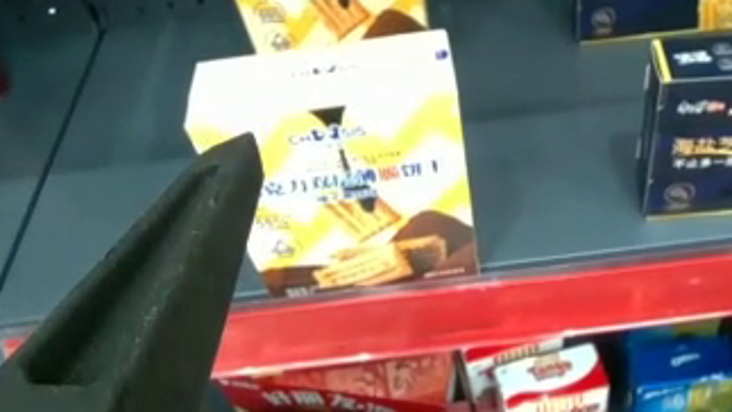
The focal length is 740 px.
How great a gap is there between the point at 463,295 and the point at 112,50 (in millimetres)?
358

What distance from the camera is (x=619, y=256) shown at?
40.5cm

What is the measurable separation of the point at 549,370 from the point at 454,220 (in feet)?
1.134

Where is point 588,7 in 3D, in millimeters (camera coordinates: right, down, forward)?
(153, -137, 492)

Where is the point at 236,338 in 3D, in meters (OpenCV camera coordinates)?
(-0.068, 0.072, 0.428)

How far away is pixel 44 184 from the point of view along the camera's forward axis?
53.2 centimetres

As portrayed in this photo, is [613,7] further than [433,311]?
Yes

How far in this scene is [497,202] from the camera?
442 mm

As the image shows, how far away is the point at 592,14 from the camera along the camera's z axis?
0.495 m

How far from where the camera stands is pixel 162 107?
55.5 cm

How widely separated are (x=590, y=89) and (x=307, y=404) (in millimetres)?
416

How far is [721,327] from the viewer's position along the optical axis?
2.403ft

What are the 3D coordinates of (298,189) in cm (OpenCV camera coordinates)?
(-2.9, -0.8, 34.6)

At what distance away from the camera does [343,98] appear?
0.312 meters

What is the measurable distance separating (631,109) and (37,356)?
1.458 feet

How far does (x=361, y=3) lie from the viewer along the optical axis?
46.7 cm

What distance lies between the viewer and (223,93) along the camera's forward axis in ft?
1.069

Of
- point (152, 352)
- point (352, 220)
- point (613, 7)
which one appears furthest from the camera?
point (613, 7)

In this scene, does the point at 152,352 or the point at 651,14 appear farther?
the point at 651,14

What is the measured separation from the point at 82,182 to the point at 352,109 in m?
0.275

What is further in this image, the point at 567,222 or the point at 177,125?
the point at 177,125

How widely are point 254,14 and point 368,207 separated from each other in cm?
18.3

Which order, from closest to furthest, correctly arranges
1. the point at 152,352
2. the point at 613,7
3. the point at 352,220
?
the point at 152,352 < the point at 352,220 < the point at 613,7
